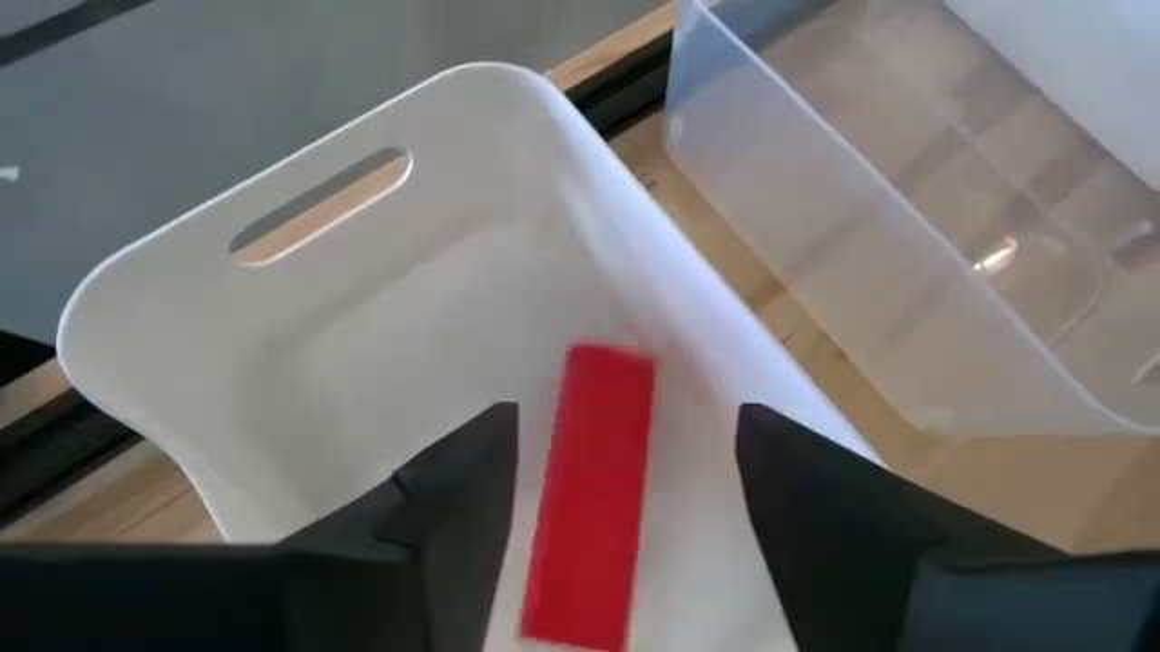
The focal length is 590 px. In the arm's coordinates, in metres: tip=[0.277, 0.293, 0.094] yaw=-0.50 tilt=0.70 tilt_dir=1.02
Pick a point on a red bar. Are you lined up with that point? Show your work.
Red bar: pixel (589, 489)
Where the gripper would land if it went straight down: (604, 479)
Offset right in the picture ≈ -0.005 m
Offset up in the picture ≈ -0.003 m
Picture right, in the arm's axes = (cos(yaw), sin(yaw)) = (cos(-0.50), sin(-0.50)) = (0.878, -0.479)
Picture up, in the arm's axes = (-sin(yaw), cos(yaw)) = (0.479, 0.878)
Move = offset right · picture right + offset up · picture up = -0.005 · (0.878, -0.479) + (-0.003) · (0.479, 0.878) = (-0.006, 0.000) m
New position = tip + move = (0.277, 0.293) + (-0.006, 0.000) = (0.271, 0.293) m
Length of the move = √((-0.006)² + 0.000²) = 0.006 m
Lined up (within 0.02 m)? 0.006 < 0.02, so yes
